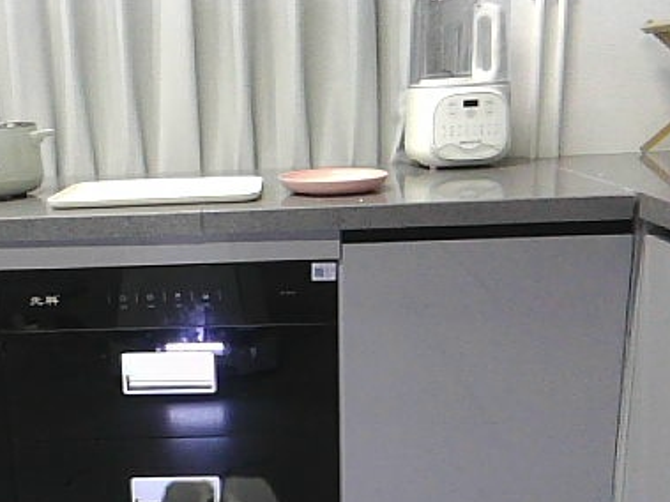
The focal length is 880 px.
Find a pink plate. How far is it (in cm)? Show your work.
Pixel: (319, 181)
Opposite edges: (281, 182), (382, 182)
Size in the image = 382 − 281 = 101 px
Actual size ≈ 17.4 cm
Distance from the camera = focal length × actual size ÷ size in the image = 880 × 17.4 ÷ 101 = 151.6 cm
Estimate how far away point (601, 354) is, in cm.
145.2
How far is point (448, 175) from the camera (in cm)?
170.2
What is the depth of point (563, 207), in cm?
138.7
